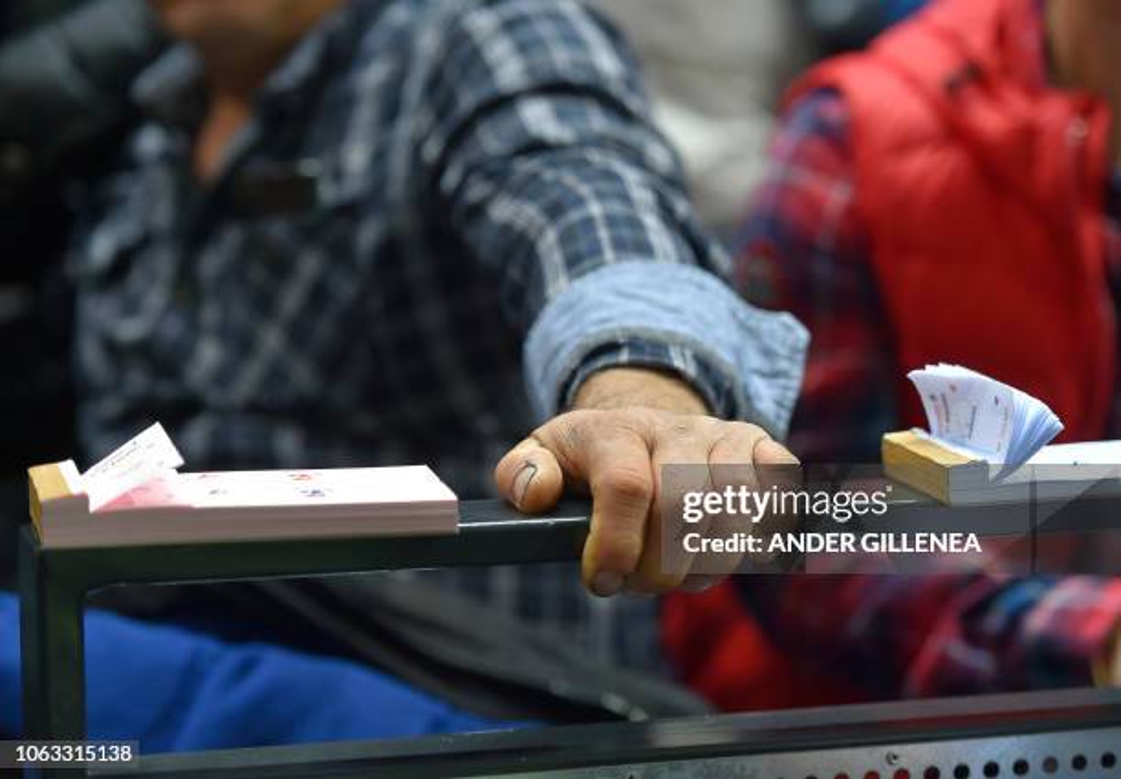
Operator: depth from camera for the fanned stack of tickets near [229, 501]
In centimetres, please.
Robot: approximately 108.4 cm
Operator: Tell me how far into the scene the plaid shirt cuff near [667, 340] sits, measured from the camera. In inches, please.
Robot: approximately 53.7 in
